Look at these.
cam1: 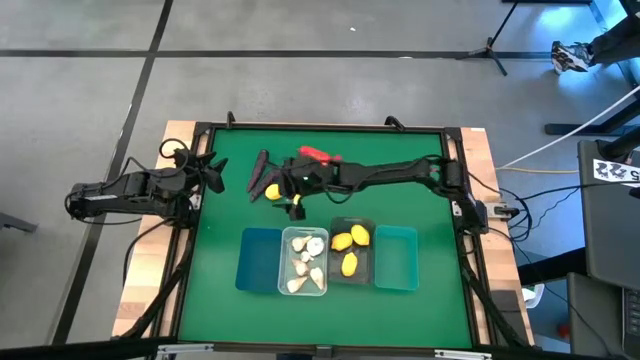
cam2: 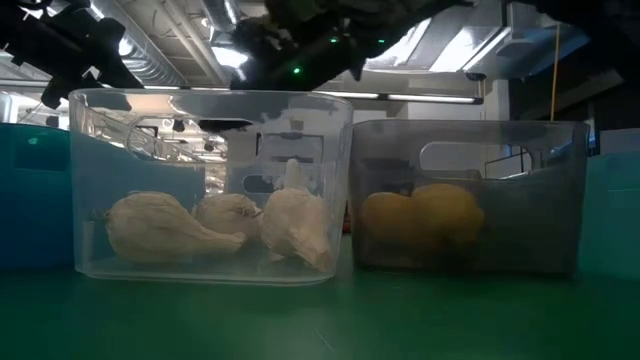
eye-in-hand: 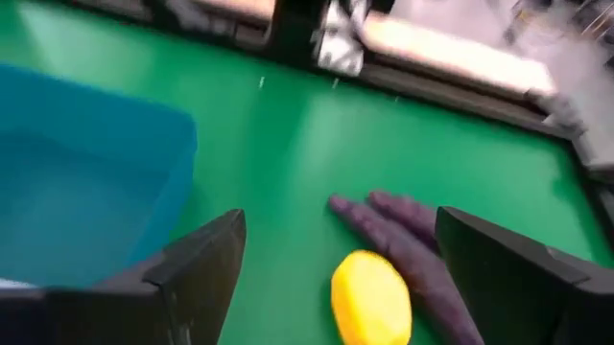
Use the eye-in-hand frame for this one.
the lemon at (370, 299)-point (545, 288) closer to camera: point (545, 288)
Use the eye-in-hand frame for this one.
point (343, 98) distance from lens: 39.4 centimeters
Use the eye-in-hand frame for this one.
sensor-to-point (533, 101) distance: 45.1 centimeters
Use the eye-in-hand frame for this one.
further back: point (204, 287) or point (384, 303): point (384, 303)
